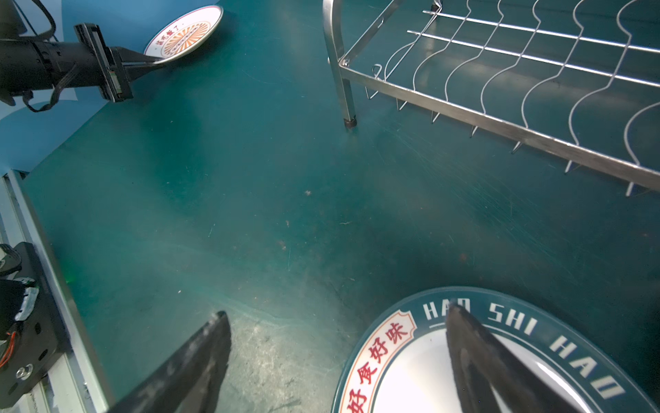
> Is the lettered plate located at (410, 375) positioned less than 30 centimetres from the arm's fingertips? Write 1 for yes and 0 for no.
1
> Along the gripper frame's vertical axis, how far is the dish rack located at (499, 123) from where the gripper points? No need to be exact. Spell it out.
up by six centimetres
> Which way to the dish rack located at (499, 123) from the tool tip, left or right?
right
